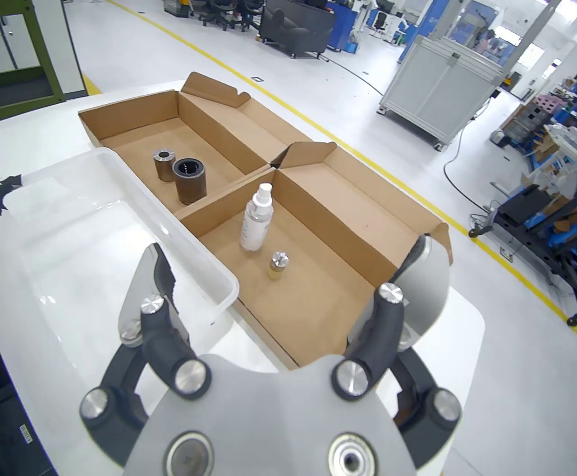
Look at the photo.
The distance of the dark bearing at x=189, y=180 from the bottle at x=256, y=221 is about 139 mm.
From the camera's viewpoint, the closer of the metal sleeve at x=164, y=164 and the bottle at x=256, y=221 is the bottle.
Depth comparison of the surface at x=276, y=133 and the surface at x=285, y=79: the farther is the surface at x=285, y=79.
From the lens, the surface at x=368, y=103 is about 2453 mm away.
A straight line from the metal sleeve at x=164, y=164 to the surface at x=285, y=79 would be 2434 mm long.
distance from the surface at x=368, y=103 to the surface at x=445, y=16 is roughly 985 mm
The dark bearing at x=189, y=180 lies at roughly 347 mm from the camera.
